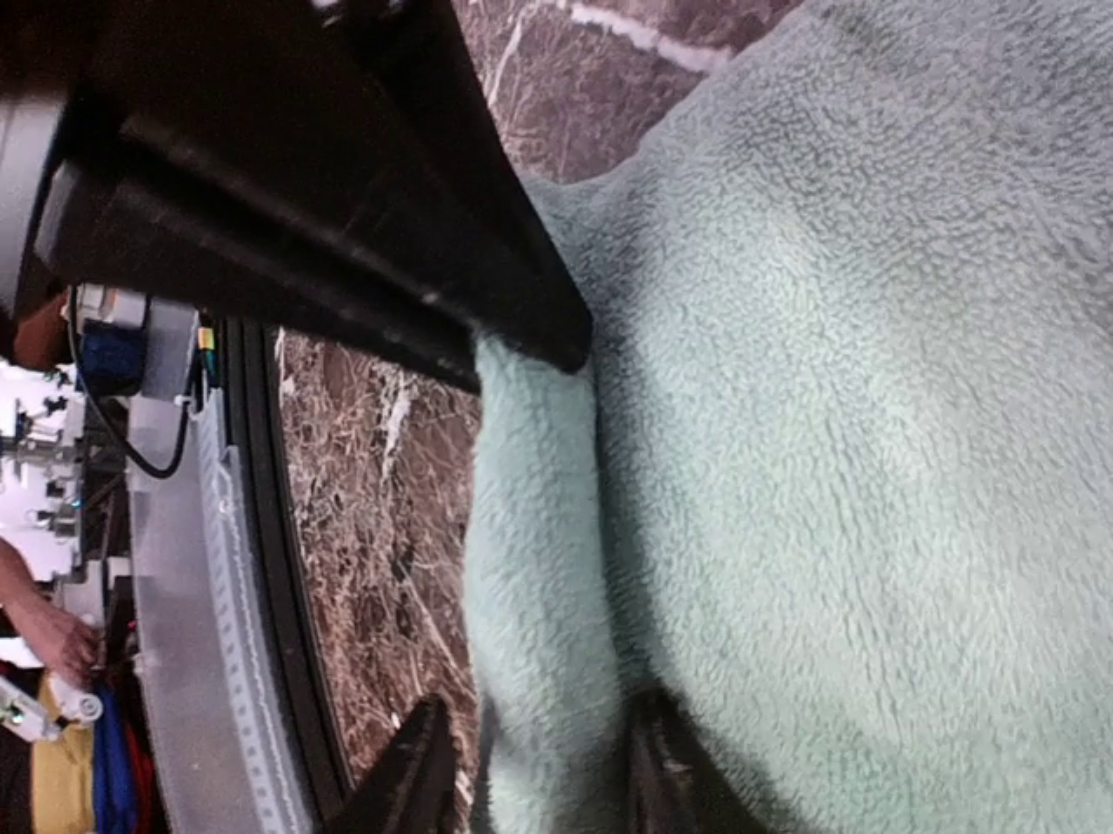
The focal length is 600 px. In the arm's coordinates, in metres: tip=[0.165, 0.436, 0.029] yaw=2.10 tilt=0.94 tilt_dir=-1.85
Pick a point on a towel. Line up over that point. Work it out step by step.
Towel: pixel (809, 508)
Spot straight below the gripper: (542, 720)
Error right in the picture ≈ 0.044 m
Error up in the picture ≈ 0.036 m
Picture right, in the arm's axes = (cos(yaw), sin(yaw)) = (cos(2.10), sin(2.10)) = (-0.505, 0.863)
Picture up, in the arm's axes = (-sin(yaw), cos(yaw)) = (-0.863, -0.505)
Move = error right × picture right + error up × picture up = 0.044 × (-0.505, 0.863) + 0.036 × (-0.863, -0.505) = (-0.053, 0.020) m
Goal = tip + move = (0.165, 0.436) + (-0.053, 0.020) = (0.112, 0.456) m
Length of the move = √((-0.053)² + 0.020²) = 0.057 m
Already lined up (within 0.02 m)? 0.057 ≥ 0.02, so no
